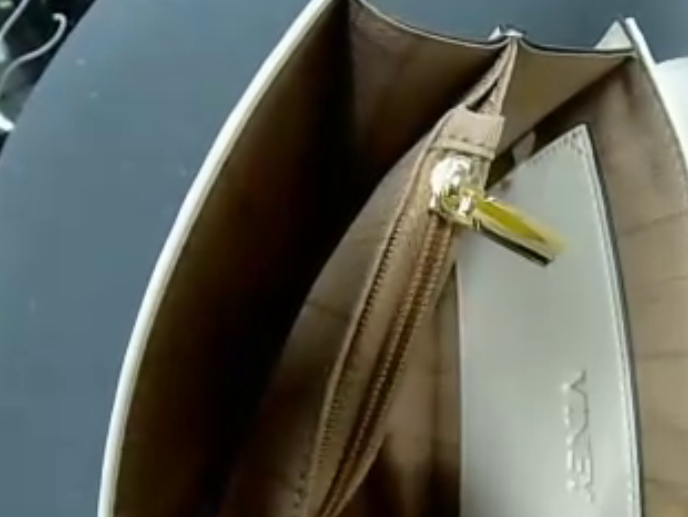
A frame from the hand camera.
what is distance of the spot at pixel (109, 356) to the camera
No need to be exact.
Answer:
around 191mm
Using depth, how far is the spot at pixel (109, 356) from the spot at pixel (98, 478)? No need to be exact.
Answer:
around 53mm
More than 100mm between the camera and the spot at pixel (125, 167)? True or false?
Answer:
true
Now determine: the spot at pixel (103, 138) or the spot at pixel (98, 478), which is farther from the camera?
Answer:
the spot at pixel (103, 138)
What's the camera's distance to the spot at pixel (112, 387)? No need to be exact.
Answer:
around 187mm
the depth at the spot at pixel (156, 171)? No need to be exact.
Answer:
around 219mm
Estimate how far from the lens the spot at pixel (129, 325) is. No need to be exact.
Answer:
around 195mm
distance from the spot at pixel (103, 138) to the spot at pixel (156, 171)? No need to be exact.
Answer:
around 51mm
